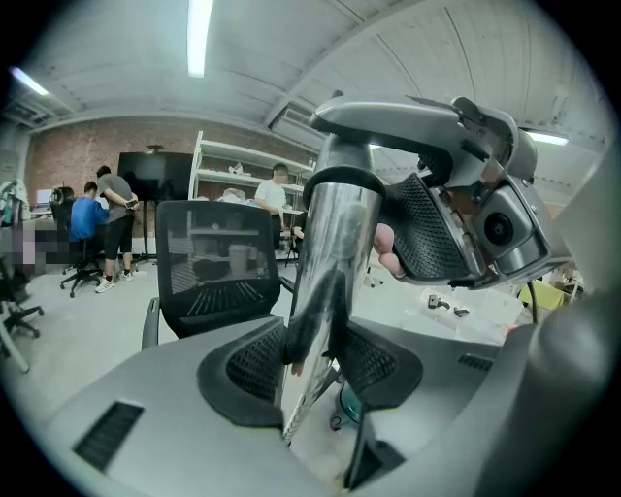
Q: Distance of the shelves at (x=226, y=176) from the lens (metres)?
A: Roughly 1.879 metres.
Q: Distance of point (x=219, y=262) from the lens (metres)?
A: Roughly 0.539 metres.
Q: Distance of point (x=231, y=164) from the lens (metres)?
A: Roughly 2.357 metres.
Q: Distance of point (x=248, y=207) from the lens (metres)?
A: Roughly 0.649 metres.
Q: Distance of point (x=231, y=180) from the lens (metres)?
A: Roughly 2.200 metres.
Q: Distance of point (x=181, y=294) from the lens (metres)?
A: Roughly 0.414 metres.
